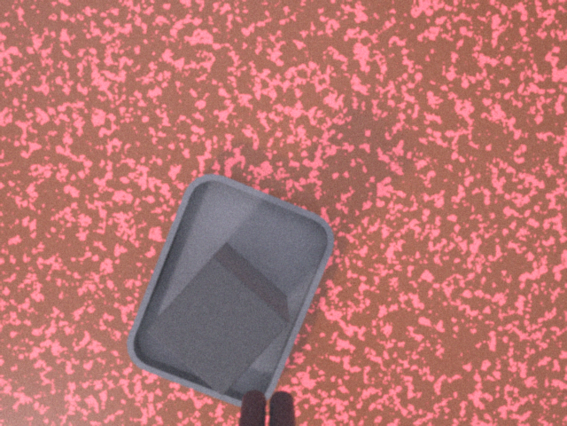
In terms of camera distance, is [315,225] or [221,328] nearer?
[221,328]

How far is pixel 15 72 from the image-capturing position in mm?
254

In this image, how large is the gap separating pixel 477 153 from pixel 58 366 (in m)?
0.323

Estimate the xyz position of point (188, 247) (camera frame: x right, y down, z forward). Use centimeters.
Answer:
(-6.4, 2.3, 26.1)

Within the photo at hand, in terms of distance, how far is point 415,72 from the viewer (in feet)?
0.854

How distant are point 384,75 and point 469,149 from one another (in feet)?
0.252

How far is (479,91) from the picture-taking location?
0.262 meters

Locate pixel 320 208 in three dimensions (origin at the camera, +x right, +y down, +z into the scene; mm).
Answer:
(25, -3, 264)

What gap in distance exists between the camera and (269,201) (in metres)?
0.260

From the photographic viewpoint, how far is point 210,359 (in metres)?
0.210

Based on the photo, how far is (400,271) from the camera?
269 millimetres

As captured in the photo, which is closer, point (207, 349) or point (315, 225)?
point (207, 349)

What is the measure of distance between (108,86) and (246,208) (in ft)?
0.399

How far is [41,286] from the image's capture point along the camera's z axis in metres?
0.263

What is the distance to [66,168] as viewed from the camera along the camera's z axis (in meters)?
0.259

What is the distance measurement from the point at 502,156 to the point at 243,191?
7.05 inches
